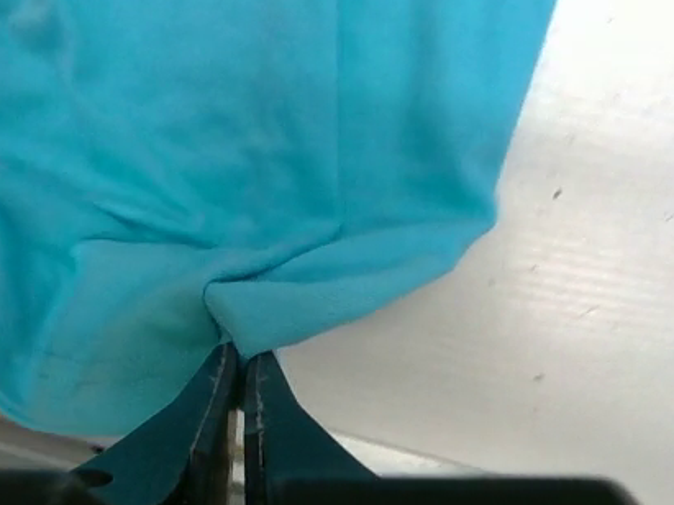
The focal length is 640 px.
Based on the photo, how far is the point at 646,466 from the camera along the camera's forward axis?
22.9 centimetres

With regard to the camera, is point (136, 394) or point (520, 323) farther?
point (520, 323)

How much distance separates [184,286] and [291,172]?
0.158 feet

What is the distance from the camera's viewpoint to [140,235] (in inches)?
7.83

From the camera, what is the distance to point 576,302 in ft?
0.707

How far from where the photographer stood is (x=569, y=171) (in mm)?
205

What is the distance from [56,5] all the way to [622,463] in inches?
9.51

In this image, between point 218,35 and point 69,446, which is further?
point 69,446

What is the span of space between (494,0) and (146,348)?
0.464ft

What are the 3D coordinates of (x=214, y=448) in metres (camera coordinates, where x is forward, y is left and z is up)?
(0.089, 0.018, -0.028)

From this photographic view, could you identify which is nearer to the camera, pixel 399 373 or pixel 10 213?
pixel 10 213

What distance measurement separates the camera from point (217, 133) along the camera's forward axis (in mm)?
200

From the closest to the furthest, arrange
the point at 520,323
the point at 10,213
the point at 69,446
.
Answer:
the point at 10,213 < the point at 520,323 < the point at 69,446

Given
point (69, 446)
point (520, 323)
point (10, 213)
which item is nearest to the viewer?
point (10, 213)

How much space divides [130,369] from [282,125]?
0.087 metres

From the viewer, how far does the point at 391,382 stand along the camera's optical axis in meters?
0.230

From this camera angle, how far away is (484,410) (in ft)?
0.751

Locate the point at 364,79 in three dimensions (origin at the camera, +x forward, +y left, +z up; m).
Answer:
(0.199, -0.008, 0.052)

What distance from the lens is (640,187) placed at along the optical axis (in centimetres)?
20.4

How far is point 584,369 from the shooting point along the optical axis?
0.221 metres

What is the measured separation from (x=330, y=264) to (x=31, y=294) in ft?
0.295

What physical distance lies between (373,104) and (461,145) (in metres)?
0.029

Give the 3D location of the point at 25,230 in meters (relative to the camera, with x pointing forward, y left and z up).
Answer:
(0.186, 0.094, 0.007)
